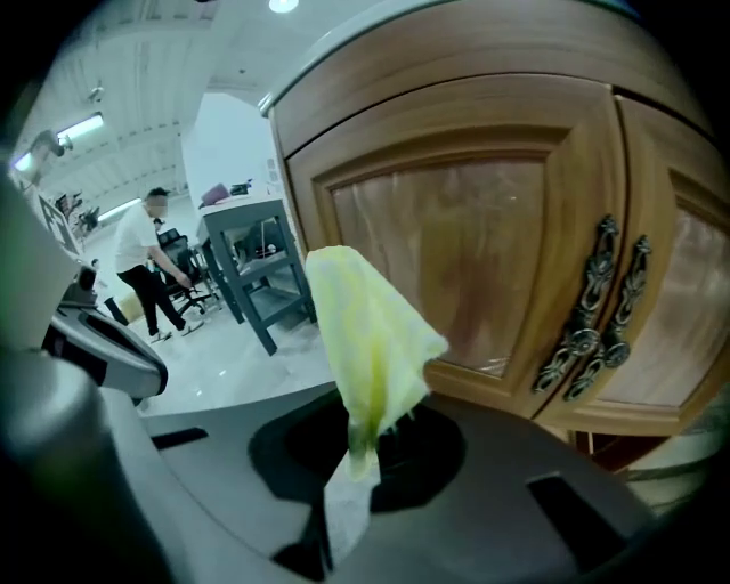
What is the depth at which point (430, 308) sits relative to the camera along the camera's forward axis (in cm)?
14.7

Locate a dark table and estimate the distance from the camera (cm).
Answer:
(257,268), 75.8 cm

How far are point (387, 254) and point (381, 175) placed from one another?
66mm

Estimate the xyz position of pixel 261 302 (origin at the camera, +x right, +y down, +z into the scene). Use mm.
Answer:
(-671, 53, 1044)

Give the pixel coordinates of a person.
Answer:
(149,264)

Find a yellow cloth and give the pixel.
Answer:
(367, 337)

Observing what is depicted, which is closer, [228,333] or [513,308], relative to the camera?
[513,308]

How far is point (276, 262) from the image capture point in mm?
825

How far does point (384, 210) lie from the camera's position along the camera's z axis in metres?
0.131

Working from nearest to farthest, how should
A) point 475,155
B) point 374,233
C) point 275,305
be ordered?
1. point 475,155
2. point 374,233
3. point 275,305

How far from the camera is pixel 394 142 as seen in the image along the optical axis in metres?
0.094

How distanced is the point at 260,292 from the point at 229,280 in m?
0.626

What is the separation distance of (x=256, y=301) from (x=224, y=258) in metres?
0.524

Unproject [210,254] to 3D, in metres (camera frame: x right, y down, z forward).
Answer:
(-1.129, -0.296, 1.012)

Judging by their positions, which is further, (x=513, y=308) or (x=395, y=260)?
(x=395, y=260)

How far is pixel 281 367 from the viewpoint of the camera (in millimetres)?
769

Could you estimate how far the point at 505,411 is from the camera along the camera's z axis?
131 millimetres

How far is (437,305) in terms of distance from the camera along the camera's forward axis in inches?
5.56

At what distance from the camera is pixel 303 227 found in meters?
0.188

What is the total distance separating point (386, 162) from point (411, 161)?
0.019m
